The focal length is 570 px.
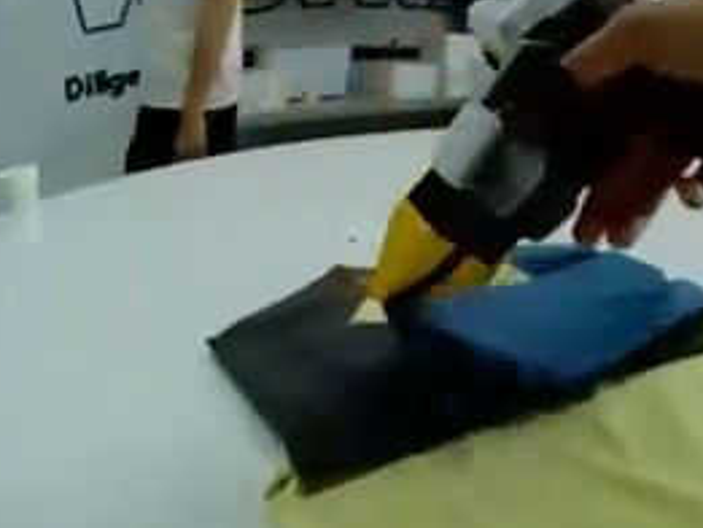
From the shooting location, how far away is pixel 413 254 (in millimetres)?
250

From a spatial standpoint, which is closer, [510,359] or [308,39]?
[510,359]

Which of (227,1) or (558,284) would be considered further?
(227,1)

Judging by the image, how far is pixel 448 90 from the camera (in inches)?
99.20

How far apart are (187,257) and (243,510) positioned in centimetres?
34.8

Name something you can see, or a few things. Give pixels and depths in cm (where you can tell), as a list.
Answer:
- small cup [14, 192]
- round white table [60, 421]: 30.9 cm
- garment [464, 346]: 31.6 cm

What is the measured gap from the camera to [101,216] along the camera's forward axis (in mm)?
733

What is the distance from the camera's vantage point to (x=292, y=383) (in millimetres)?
308

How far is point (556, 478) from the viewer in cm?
23.2

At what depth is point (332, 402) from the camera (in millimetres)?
288

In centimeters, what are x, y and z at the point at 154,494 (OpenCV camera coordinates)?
(-9.9, 10.0, 24.7)

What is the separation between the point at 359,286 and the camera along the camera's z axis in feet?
1.376

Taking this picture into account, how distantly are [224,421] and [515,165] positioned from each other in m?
0.194

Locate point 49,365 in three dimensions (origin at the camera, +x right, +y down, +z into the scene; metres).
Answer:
(-0.225, 0.056, 0.373)

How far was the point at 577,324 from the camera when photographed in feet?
1.100

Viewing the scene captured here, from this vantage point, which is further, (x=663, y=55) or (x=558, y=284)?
(x=558, y=284)

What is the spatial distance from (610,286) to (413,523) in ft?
0.829

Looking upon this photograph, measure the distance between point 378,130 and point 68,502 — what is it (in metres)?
2.694
